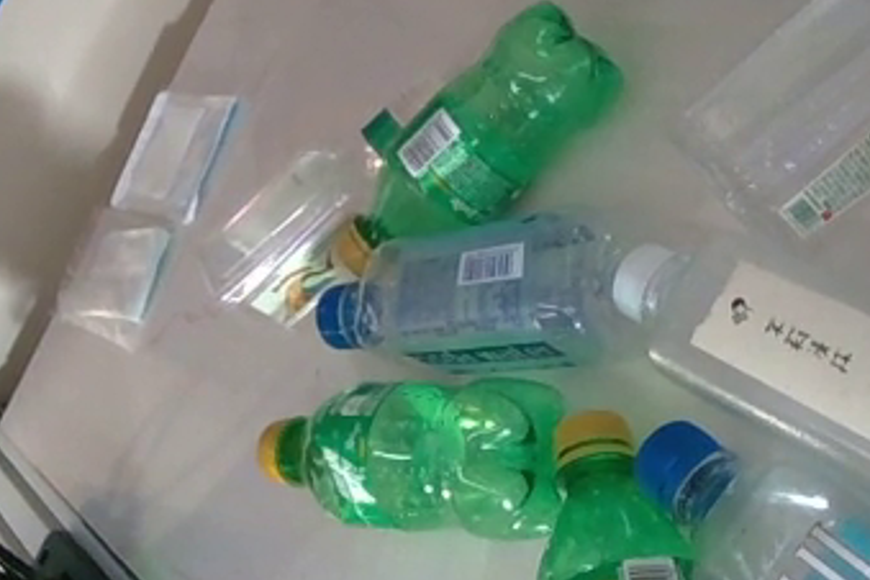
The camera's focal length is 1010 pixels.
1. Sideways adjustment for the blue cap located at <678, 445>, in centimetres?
8.9 centimetres to the right
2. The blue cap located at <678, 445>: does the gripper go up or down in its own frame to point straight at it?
down
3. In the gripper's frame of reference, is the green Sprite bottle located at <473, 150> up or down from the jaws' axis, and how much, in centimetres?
12.6 centimetres down
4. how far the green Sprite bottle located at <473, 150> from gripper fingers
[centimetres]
36.8 centimetres
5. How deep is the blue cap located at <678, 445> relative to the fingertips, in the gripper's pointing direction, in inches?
7.8 inches
